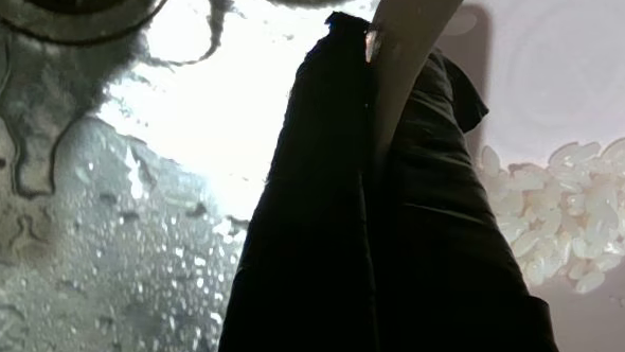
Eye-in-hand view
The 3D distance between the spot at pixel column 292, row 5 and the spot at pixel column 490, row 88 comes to 9 in.
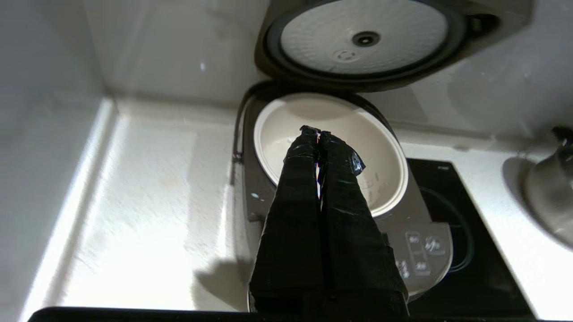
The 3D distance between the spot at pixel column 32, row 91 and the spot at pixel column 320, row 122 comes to 15 in.
